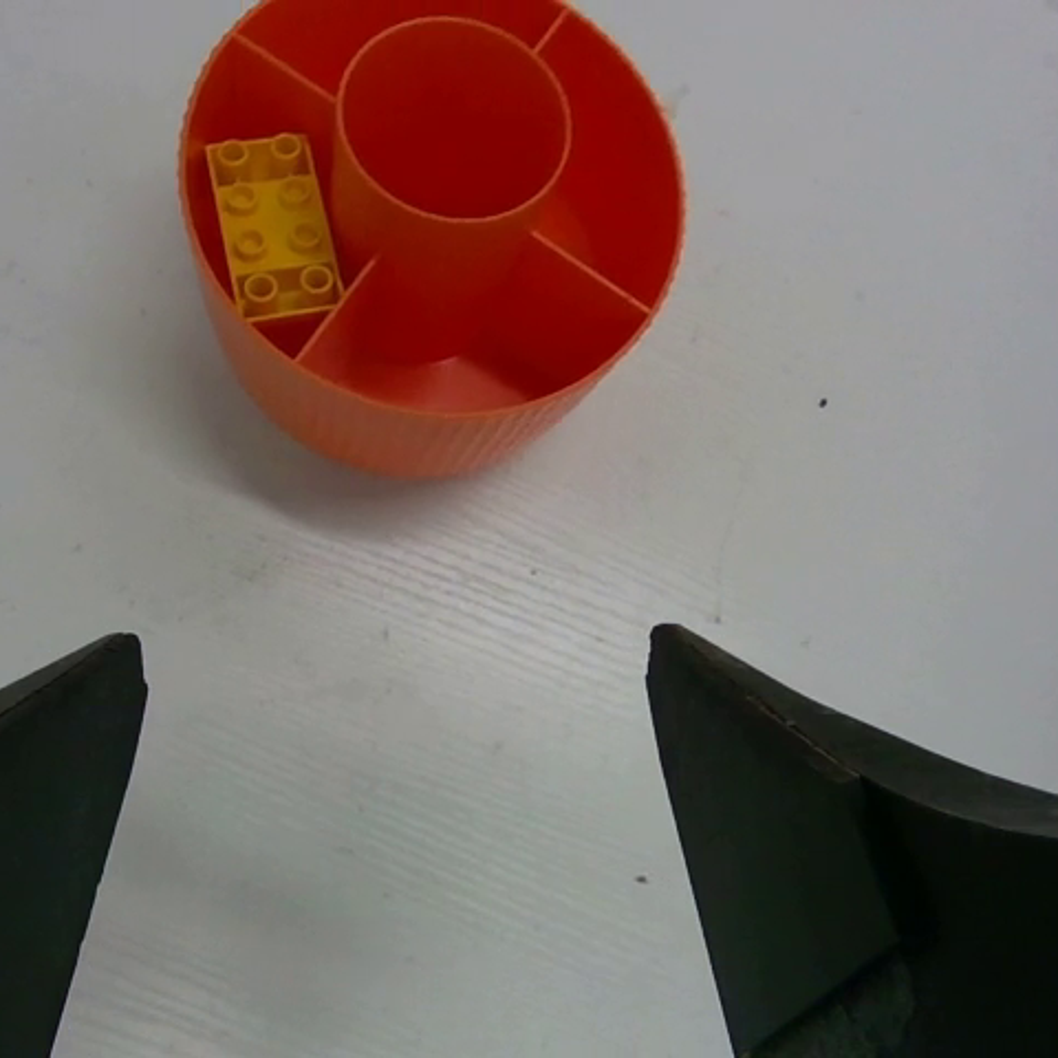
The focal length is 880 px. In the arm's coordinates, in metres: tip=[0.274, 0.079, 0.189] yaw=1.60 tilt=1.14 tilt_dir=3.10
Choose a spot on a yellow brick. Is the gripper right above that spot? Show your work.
Yellow brick: pixel (272, 210)
Spot straight below the gripper: (345, 711)
Offset right in the image: about -0.028 m
Offset up in the image: about 0.141 m
Image right, in the arm's axes = (cos(yaw), sin(yaw)) = (cos(1.60), sin(1.60)) = (-0.029, 1.000)
Image up, in the arm's axes = (-sin(yaw), cos(yaw)) = (-1.000, -0.029)
Move = offset right * image right + offset up * image up = -0.028 * (-0.029, 1.000) + 0.141 * (-1.000, -0.029) = (-0.140, -0.032) m
Goal = tip + move = (0.274, 0.079) + (-0.140, -0.032) = (0.134, 0.047) m
Length of the move = sqrt((-0.140)^2 + (-0.032)^2) = 0.144 m
Lined up (within 0.02 m)? 0.144 >= 0.02, so no
